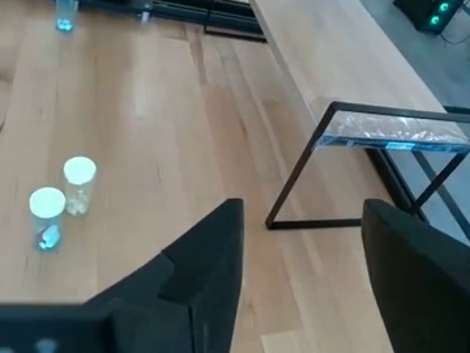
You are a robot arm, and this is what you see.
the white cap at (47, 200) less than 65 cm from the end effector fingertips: Yes.
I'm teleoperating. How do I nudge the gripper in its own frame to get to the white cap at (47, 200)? Left 18.5 cm, down 10.4 cm, forward 21.3 cm.
